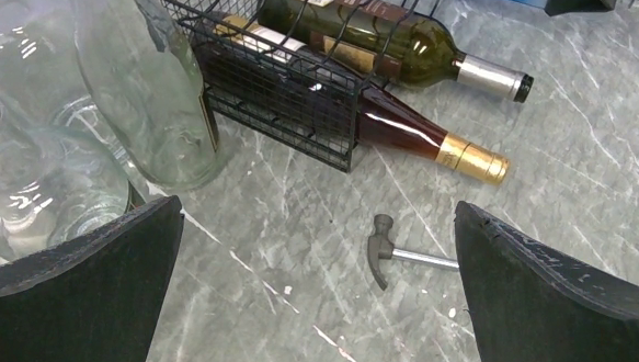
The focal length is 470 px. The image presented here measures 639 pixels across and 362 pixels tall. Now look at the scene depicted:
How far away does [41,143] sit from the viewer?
284 mm

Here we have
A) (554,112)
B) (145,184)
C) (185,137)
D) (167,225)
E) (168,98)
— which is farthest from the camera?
(554,112)

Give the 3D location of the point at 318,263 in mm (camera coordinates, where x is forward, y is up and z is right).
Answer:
(427, -73, -1)

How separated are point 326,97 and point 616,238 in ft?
1.005

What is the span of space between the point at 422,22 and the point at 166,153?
0.895 ft

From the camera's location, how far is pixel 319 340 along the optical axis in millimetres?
397

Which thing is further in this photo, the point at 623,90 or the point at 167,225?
the point at 623,90

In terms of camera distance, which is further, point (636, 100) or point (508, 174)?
point (636, 100)

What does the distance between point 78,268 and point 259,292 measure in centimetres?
33.2

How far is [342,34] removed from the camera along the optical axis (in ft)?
1.533

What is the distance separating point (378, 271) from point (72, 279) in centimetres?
34.2

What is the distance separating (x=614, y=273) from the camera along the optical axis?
16.74 inches

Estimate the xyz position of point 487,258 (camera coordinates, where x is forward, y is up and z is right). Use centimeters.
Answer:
(11.9, -1.9, 4.2)

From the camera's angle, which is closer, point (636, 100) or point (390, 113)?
point (390, 113)

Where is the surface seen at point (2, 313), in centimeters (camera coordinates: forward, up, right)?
(7.2, -1.9, -4.7)

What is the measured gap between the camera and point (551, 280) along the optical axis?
0.086 meters

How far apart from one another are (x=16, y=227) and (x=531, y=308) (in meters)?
0.296

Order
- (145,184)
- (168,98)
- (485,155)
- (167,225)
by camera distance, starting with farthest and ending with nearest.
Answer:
(145,184)
(485,155)
(168,98)
(167,225)

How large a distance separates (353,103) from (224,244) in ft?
0.565

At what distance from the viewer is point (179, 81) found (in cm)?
35.1

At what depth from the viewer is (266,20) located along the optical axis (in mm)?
499

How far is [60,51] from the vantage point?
36.3 cm

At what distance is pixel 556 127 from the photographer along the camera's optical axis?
1.632 ft
